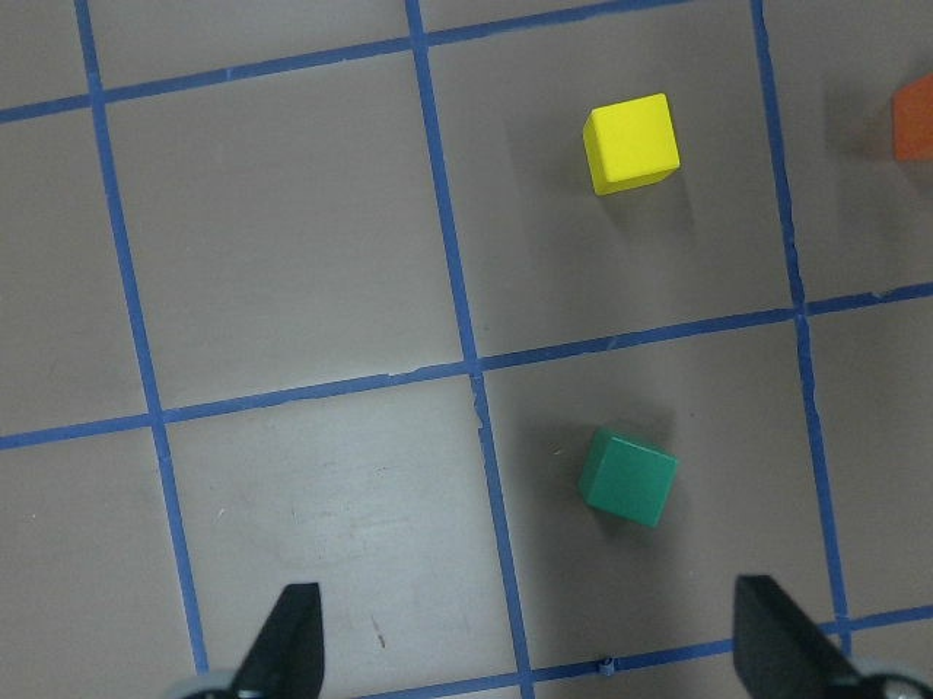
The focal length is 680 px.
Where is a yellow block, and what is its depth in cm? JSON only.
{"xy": [631, 141], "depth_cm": 44.0}
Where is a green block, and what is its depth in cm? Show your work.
Position in the image: (631, 476)
Edges: (584, 461), (670, 494)
Size in the image = √((670 − 584)² + (494 − 461)²) = 92 px
Real size ≈ 6.1 cm
Distance = focal length × real size / size in the image = 680 × 6.1 / 92 = 45.1 cm
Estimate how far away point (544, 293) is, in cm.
49.5
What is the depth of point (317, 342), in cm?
49.9
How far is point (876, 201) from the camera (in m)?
0.488
